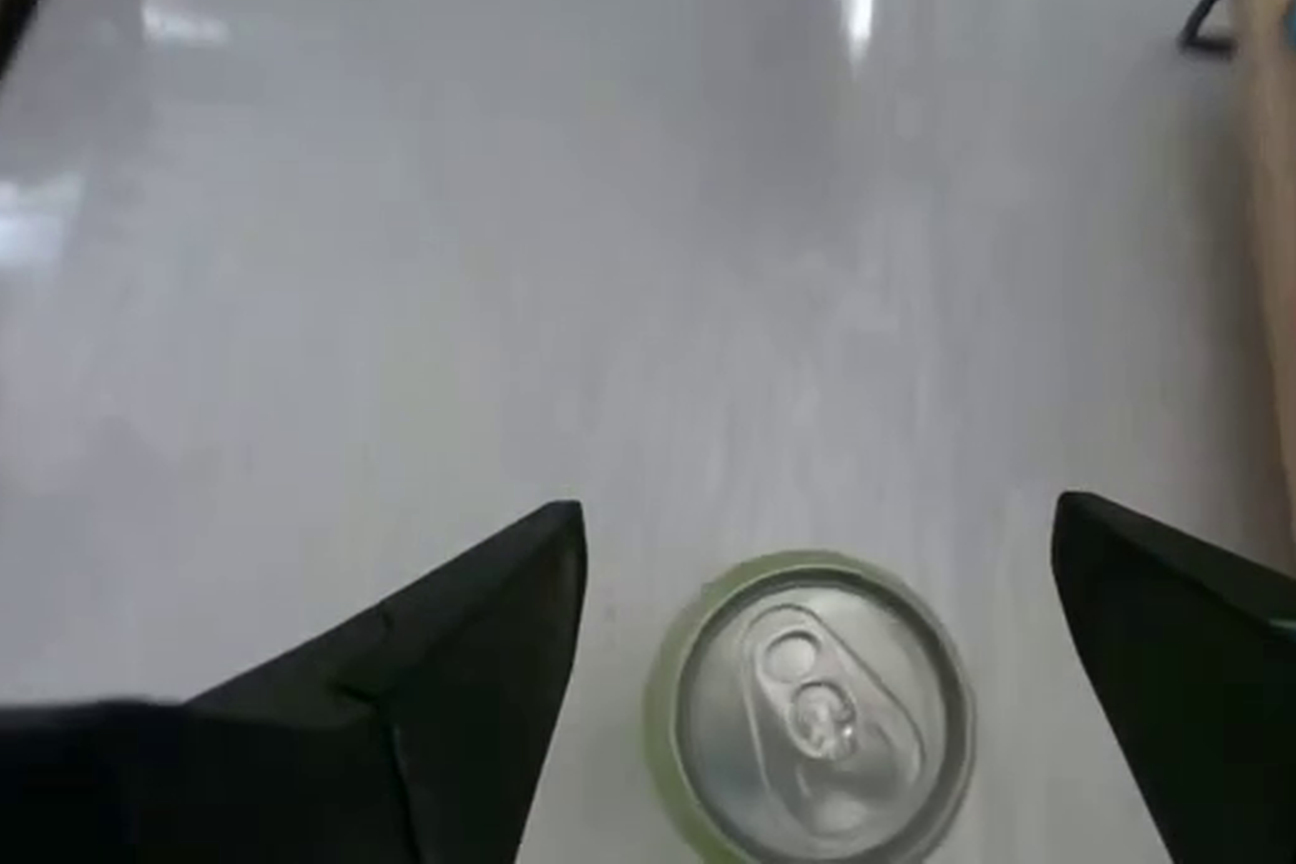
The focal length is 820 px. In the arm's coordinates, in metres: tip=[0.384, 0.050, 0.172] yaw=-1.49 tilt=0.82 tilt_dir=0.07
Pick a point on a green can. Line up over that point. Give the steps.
Green can: pixel (810, 704)
Spot straight below the gripper: (785, 629)
Error right in the picture ≈ 0.004 m
Error up in the picture ≈ -0.013 m
Picture right, in the arm's axes = (cos(yaw), sin(yaw)) = (cos(-1.49), sin(-1.49)) = (0.081, -0.997)
Picture up, in the arm's axes = (-sin(yaw), cos(yaw)) = (0.997, 0.081)
Move = error right × picture right + error up × picture up = 0.004 × (0.081, -0.997) + (-0.013) × (0.997, 0.081) = (-0.013, -0.005) m
Target = tip + move = (0.384, 0.050) + (-0.013, -0.005) = (0.371, 0.045) m
Length of the move = √((-0.013)² + (-0.005)²) = 0.014 m
Lined up before the move (within 0.02 m)? 0.014 < 0.02, so yes
